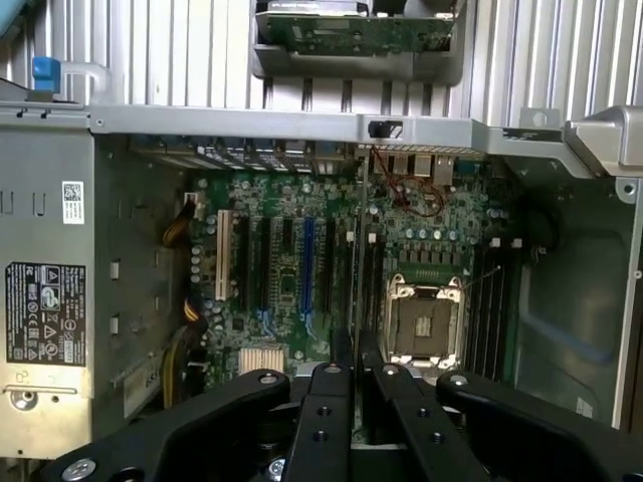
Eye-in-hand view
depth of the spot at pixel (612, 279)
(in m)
approx. 0.252 metres
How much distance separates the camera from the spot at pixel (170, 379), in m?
approx. 0.313 metres
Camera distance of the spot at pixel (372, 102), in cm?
approx. 39.2 centimetres
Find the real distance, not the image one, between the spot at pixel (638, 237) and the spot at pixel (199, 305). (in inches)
approx. 13.7 inches
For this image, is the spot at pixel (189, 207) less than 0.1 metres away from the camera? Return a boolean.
false
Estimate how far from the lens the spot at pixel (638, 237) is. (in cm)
approx. 23.1 centimetres
